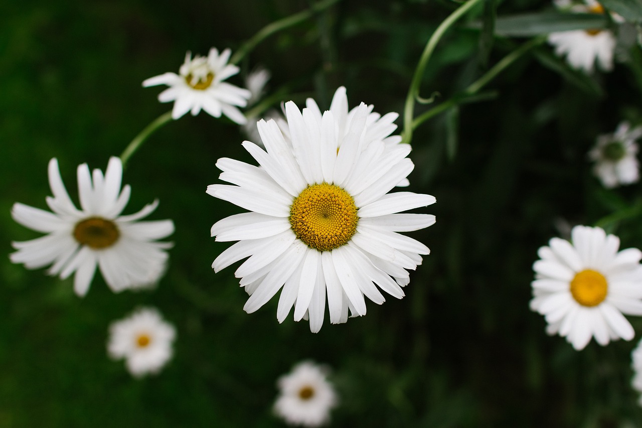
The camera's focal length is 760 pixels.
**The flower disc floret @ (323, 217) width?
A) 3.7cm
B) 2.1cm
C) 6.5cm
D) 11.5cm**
B

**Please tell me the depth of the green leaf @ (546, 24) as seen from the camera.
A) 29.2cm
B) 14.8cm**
A

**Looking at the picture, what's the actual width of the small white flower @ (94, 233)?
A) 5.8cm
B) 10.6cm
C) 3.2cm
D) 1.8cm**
A

